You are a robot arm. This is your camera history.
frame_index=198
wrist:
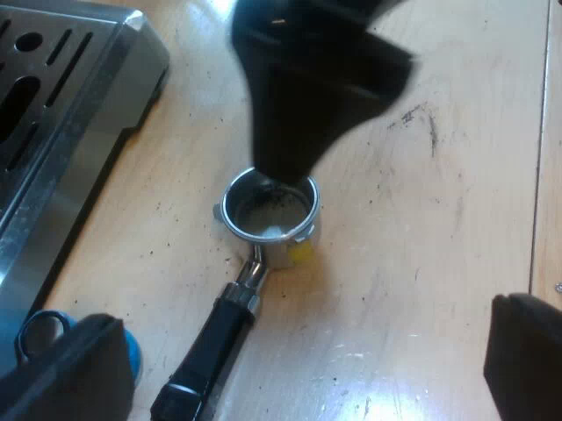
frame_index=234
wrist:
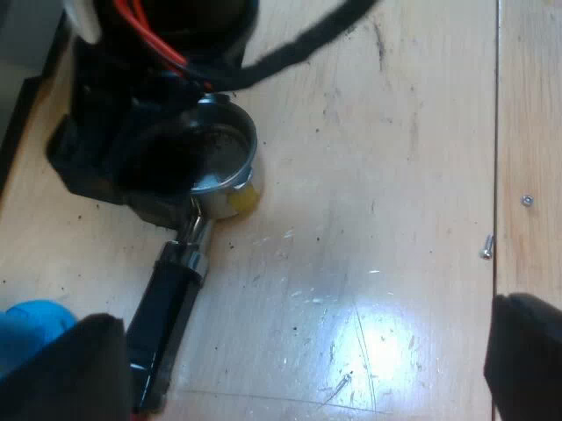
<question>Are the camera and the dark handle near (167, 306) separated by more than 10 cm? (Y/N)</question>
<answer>Y</answer>
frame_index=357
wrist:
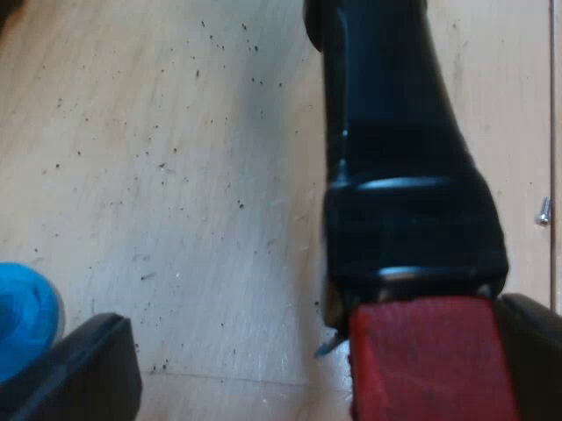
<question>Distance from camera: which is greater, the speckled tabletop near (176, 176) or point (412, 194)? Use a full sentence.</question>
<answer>Between the speckled tabletop near (176, 176) and point (412, 194), the greater distance from the camera belongs to the speckled tabletop near (176, 176).</answer>
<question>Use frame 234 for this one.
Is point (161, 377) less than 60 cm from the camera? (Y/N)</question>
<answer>Y</answer>
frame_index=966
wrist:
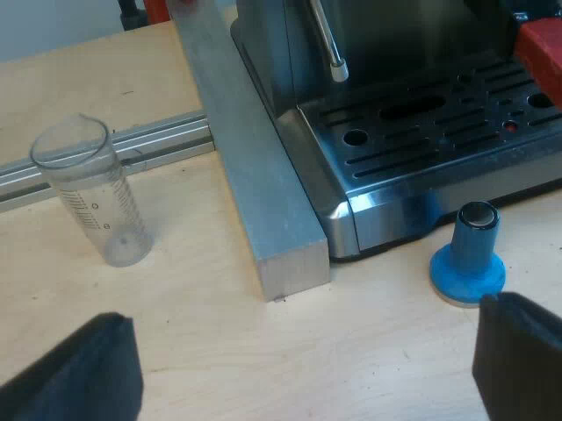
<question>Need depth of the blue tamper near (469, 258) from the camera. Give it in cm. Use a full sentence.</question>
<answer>From where the picture was taken, the blue tamper near (469, 258) is about 34.8 cm away.</answer>
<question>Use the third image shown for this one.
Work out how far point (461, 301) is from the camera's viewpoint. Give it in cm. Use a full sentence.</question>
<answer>Along the camera's viewing axis, point (461, 301) is 8.9 cm out.</answer>
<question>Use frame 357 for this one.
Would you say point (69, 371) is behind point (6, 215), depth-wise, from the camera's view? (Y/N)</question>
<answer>N</answer>
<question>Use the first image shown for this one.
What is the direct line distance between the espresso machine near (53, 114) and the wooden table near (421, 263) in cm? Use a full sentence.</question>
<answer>The Euclidean distance from the espresso machine near (53, 114) to the wooden table near (421, 263) measures 24.5 cm.</answer>
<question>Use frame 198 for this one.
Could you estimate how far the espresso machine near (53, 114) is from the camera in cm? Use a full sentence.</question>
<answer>The z-distance from the camera to the espresso machine near (53, 114) is 32.8 cm.</answer>
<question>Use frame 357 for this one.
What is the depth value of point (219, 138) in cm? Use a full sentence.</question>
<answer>The depth of point (219, 138) is 26.0 cm.</answer>
